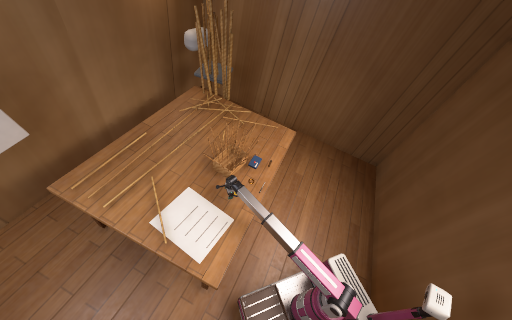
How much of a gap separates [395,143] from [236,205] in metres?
2.789

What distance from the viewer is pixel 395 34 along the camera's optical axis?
2407 mm

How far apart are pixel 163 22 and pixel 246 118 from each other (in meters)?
1.546

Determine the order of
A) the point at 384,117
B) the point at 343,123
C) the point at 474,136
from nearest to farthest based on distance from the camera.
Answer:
the point at 474,136, the point at 384,117, the point at 343,123

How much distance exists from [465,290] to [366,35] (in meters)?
2.608

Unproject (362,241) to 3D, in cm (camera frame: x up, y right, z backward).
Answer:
(-102.3, 133.7, -265.0)

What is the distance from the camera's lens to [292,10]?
266.2cm

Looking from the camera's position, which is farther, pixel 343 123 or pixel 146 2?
pixel 343 123

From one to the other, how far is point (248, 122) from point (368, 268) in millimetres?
2188

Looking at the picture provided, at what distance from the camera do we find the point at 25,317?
161.7 centimetres

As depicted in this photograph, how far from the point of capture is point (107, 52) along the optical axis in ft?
6.902

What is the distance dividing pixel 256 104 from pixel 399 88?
2.138m

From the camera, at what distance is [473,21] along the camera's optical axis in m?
2.103

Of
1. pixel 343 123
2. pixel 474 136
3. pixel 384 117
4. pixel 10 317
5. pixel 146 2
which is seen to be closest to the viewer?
pixel 10 317

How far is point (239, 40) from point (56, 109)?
241.7 centimetres

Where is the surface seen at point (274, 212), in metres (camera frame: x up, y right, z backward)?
(-0.658, 0.232, -2.646)

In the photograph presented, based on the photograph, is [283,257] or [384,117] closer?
[283,257]

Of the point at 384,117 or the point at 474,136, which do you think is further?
the point at 384,117

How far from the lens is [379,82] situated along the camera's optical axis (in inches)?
109.60

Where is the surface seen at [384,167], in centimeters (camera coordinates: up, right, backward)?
(-11.8, 202.9, -333.3)

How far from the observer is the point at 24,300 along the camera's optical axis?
1.674 m

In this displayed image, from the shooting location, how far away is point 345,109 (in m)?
3.201

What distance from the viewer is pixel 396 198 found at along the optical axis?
8.659ft
